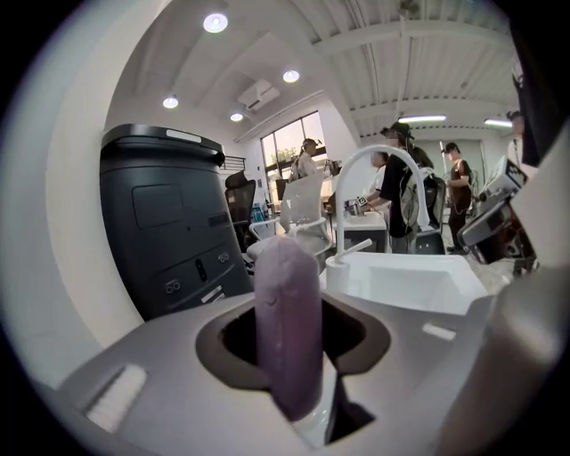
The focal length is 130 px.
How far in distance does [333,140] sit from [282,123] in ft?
8.318

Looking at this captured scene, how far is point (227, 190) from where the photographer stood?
146.7cm

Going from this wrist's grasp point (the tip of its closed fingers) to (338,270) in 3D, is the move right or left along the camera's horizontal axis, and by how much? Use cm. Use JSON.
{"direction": "right", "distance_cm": 9.6}

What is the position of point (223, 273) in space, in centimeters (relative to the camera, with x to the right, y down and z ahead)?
(-26.4, 19.8, 50.0)

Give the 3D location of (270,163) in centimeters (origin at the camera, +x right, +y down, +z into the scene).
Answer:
(-87.1, -313.5, 634.7)

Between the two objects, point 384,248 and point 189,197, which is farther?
point 384,248

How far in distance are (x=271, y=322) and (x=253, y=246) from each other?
0.903 m

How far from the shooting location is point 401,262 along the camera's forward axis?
1.164 feet

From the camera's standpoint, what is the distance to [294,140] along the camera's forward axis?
534.7cm

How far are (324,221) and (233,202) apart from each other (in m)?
1.005

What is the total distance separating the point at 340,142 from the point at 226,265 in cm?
533.9

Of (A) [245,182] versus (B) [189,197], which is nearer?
(B) [189,197]

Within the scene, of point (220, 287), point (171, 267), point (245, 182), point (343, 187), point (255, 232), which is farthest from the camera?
point (245, 182)

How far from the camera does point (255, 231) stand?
110.3 cm

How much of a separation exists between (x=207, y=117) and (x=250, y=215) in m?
6.084

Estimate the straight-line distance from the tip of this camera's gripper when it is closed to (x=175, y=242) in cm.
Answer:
42.6

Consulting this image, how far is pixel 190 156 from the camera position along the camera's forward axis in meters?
0.387

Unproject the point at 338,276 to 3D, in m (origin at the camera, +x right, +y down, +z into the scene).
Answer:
(0.106, 0.105, 0.256)

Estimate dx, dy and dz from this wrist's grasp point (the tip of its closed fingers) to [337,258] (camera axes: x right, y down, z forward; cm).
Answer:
(9.7, 1.6, 15.6)

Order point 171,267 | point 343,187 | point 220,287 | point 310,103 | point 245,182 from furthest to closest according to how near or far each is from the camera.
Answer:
point 310,103 > point 245,182 > point 220,287 > point 171,267 > point 343,187

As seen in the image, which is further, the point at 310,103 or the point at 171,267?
the point at 310,103

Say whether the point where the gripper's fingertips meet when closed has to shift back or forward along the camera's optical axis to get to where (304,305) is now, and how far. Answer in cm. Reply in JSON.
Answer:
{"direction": "back", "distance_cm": 3.2}

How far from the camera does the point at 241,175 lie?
1283 millimetres

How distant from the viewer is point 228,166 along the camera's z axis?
5.542 meters

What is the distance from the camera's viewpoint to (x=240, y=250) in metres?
0.650

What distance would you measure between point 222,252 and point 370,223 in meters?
0.974

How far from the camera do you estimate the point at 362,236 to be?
88.9 centimetres
